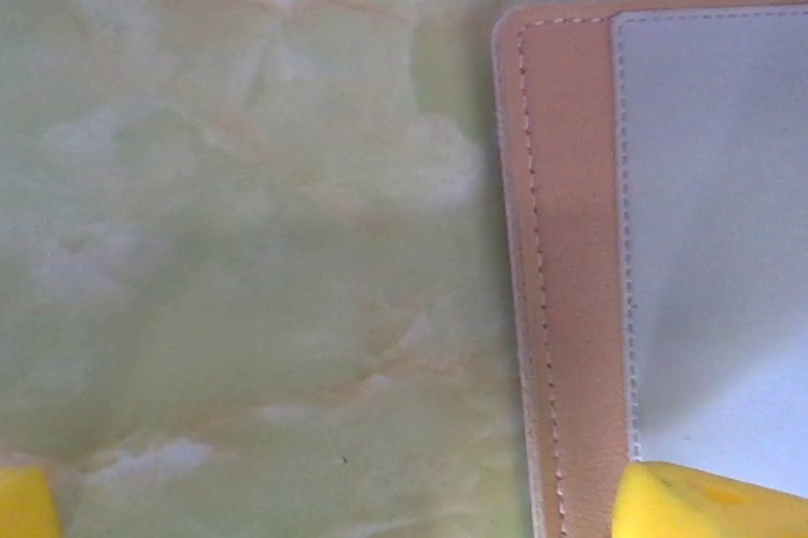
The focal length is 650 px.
Prompt: Find the gripper displacement, left-right and up-down in the camera view, that aligns it with the card holder @ <581, 80>. (in mm) Positive means right and down.
Response: (39, -46)

Prompt: how far forward along the approach axis is the card holder @ <581, 80> relative to the finger tips
(in mm)
Response: 34

